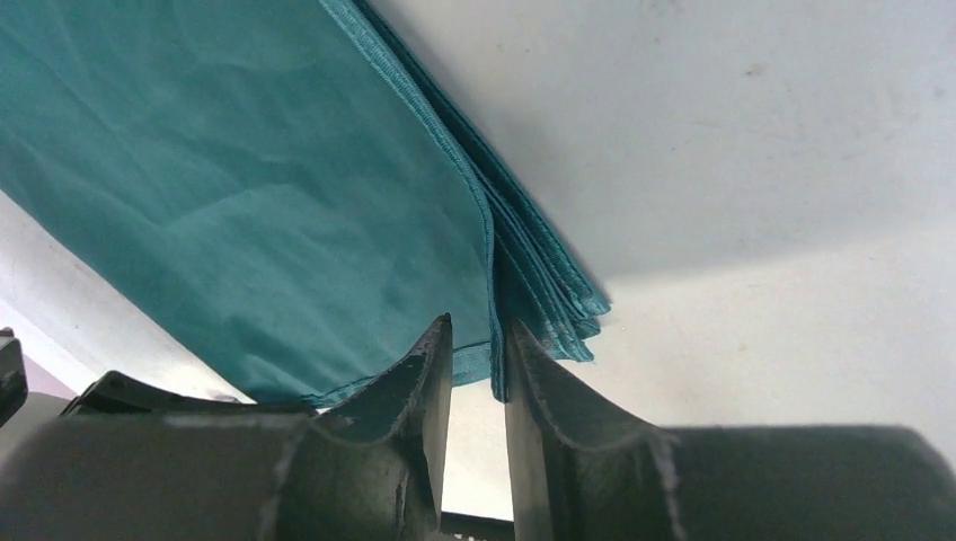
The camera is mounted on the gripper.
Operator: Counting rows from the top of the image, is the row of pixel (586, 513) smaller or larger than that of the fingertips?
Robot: Larger.
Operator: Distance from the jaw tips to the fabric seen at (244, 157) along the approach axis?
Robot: 2.3 inches.
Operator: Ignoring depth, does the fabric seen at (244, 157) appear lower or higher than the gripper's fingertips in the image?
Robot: Higher.
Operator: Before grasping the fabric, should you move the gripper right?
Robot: No.
